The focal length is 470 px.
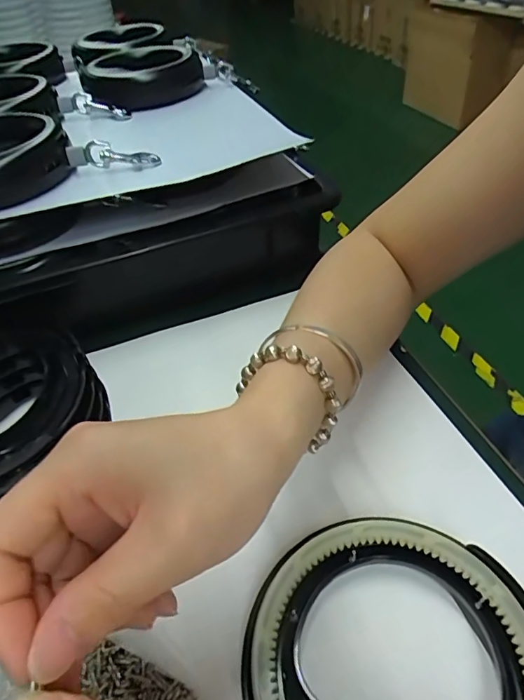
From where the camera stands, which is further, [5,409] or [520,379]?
[520,379]

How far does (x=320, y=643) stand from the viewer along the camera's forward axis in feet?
0.77

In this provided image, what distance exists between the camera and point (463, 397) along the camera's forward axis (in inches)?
51.22

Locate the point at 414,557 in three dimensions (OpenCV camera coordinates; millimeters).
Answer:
(77, 105, 239)

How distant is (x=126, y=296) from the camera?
0.42 meters

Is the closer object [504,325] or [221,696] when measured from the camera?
[221,696]

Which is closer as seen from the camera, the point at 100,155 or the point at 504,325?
the point at 100,155

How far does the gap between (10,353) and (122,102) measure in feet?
0.97

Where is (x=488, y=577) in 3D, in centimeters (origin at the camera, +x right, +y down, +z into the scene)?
(10.6, 10.6, 22.2)

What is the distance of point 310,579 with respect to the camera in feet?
0.77

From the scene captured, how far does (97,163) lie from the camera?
38.1 centimetres

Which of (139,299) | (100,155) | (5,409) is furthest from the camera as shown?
(139,299)

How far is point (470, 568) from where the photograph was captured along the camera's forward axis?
0.23 m

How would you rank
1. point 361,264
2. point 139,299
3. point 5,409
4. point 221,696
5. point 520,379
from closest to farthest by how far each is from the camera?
point 221,696 < point 361,264 < point 5,409 < point 139,299 < point 520,379

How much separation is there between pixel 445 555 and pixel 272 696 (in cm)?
10.3

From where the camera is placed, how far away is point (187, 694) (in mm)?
207

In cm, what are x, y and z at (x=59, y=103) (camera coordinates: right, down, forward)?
(-20.5, -25.0, 48.1)

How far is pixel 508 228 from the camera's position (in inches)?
11.12

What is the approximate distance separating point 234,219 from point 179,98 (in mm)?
210

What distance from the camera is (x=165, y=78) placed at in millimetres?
490

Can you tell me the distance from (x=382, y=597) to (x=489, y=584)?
5.2 centimetres

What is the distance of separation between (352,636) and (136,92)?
502 millimetres

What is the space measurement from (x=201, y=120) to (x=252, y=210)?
228 millimetres
